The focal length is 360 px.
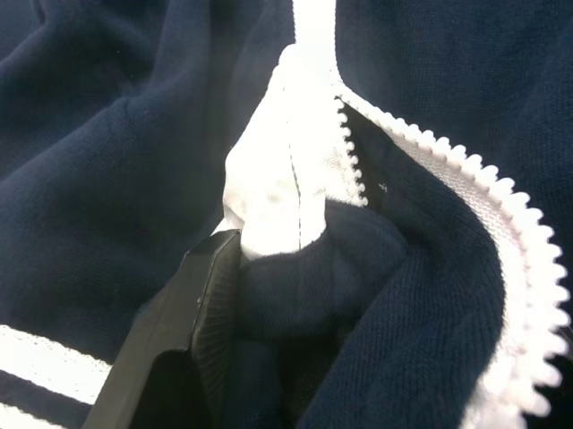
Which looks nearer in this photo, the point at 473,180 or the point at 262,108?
the point at 473,180

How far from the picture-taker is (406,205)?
0.264ft

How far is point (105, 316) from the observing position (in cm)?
8.7

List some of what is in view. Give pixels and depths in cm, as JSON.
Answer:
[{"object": "zipper teeth", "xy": [466, 171], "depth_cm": 6.8}]

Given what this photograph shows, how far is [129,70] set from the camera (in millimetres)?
111

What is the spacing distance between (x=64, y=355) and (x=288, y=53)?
0.097 metres

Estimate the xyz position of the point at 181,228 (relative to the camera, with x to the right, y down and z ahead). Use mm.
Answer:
(-31, 4, 105)

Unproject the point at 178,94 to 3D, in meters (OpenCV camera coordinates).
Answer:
(-0.031, -0.035, 0.100)

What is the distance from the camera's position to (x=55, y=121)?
107 mm

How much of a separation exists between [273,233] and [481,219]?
4.8 cm

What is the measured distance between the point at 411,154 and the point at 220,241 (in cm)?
5.0

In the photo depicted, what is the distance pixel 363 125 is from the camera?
88 millimetres

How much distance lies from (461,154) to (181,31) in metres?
0.088

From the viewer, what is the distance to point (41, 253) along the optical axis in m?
0.081

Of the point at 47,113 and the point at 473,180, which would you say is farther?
the point at 47,113

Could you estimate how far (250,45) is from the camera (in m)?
0.108

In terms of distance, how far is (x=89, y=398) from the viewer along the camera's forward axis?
0.076 meters

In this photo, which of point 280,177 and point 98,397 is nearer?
point 98,397
